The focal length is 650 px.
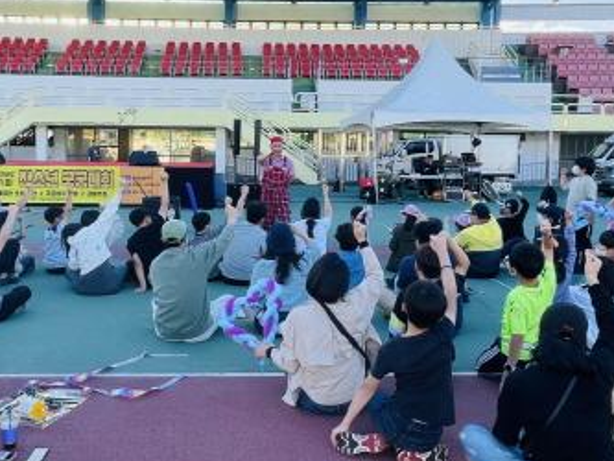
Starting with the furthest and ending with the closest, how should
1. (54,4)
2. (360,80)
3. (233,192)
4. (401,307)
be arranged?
(54,4) → (360,80) → (233,192) → (401,307)

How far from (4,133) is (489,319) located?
1957 centimetres

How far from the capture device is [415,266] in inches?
242

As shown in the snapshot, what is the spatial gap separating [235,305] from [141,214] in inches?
125

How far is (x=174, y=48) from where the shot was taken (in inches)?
1329

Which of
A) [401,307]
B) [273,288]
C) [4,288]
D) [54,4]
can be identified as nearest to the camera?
[401,307]

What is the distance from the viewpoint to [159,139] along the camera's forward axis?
2852 cm

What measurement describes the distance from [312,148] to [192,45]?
43.8ft

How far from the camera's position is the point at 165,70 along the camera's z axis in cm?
3127

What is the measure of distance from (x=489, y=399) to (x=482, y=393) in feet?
0.40

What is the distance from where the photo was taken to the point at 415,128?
61.6 ft

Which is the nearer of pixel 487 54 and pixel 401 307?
pixel 401 307

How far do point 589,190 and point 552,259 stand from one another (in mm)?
5776

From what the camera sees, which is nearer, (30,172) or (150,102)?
(30,172)

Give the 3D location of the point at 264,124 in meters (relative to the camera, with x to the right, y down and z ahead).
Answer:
(-1.69, -4.17, 25.30)

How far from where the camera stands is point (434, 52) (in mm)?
17897

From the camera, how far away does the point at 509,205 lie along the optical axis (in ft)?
31.7

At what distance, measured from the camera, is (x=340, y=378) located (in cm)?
496

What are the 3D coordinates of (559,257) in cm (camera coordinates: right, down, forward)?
(290, 30, 782)

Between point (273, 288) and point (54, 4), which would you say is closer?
point (273, 288)

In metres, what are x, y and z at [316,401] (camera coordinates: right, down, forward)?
(0.06, 1.31, 5.12)

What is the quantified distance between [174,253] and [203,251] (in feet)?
1.00

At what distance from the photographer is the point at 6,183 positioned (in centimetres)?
1769
